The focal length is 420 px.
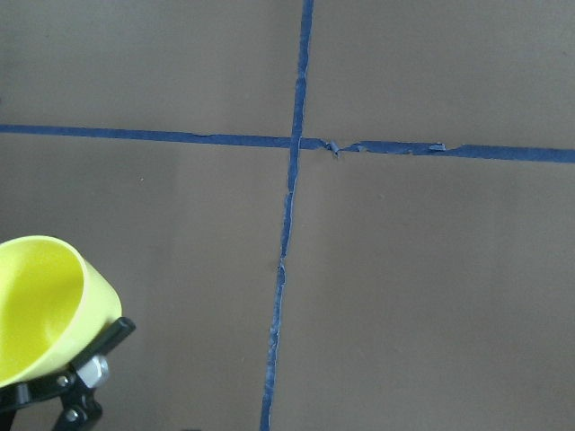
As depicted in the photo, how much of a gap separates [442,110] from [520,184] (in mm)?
82

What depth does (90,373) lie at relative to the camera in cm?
27.1

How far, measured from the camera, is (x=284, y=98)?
381 mm

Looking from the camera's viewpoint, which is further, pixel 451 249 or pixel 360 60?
pixel 360 60

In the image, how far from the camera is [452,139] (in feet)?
1.083

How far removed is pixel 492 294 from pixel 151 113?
36.1 cm

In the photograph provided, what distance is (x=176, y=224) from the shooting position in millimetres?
419

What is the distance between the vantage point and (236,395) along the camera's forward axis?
39.3 centimetres

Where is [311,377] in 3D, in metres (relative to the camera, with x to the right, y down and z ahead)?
(0.020, 0.145, 0.368)

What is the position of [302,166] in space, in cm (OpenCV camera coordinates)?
(1.2, -4.3, 37.4)

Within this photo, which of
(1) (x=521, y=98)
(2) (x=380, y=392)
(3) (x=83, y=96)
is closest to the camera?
(1) (x=521, y=98)

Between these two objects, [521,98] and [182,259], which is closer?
[521,98]

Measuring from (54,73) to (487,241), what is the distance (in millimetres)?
491

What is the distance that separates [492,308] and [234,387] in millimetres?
239

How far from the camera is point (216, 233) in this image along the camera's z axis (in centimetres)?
40.3

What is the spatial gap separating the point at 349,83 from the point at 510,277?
20.4 centimetres

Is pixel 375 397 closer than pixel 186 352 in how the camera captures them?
Yes

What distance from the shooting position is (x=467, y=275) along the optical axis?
0.325 metres

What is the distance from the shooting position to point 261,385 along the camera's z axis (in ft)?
1.258

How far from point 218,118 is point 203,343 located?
0.721ft

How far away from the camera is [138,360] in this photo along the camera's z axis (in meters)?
0.433

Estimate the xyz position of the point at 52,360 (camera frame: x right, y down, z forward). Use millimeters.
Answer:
(-146, 90, 256)

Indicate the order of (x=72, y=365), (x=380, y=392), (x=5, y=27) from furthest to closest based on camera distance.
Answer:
(x=5, y=27) → (x=380, y=392) → (x=72, y=365)
